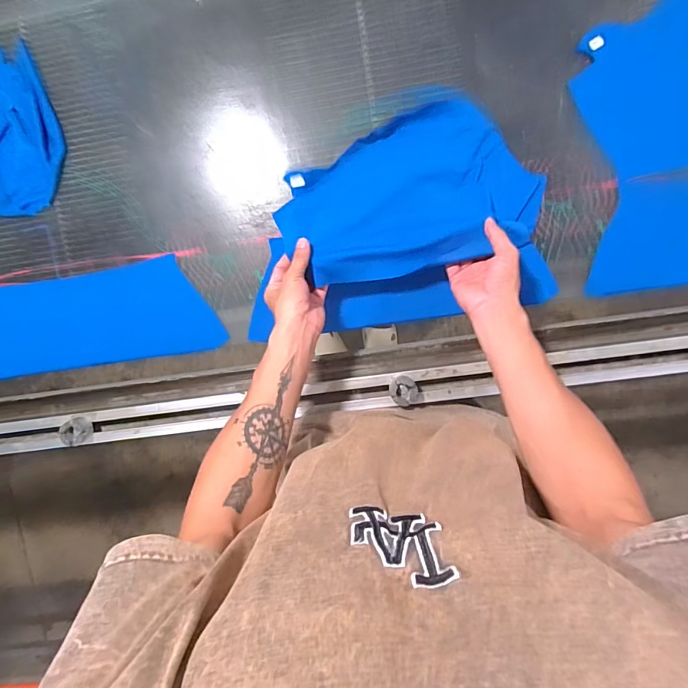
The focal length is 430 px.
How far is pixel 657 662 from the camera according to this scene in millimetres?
209

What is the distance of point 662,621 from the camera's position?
23.0 cm

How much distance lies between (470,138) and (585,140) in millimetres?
163

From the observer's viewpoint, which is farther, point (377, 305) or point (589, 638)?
point (377, 305)

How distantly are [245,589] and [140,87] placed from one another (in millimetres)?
656

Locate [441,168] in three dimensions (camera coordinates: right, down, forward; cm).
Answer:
(13.1, -24.4, 58.5)

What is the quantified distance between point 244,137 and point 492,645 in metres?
0.628

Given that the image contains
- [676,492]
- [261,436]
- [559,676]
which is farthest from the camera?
[676,492]

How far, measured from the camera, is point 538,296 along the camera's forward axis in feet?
2.088

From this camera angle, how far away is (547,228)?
0.624 metres

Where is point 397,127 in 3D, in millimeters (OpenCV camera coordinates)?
(71, -299, 578)

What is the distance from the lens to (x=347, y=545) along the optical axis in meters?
0.285

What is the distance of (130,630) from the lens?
0.280 meters

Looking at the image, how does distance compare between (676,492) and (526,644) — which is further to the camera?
(676,492)

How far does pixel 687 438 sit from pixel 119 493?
1903 millimetres

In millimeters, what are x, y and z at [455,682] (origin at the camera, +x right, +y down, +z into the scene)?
(48, 146, 201)

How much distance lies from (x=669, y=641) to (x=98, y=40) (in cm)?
84.1

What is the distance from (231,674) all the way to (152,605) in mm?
117

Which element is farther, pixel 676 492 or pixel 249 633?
pixel 676 492

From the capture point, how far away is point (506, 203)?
1.995 ft

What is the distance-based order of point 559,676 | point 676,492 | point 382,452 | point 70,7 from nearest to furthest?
1. point 559,676
2. point 382,452
3. point 70,7
4. point 676,492

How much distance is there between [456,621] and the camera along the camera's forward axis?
0.229 meters

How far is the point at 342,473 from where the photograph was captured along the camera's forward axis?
370 millimetres
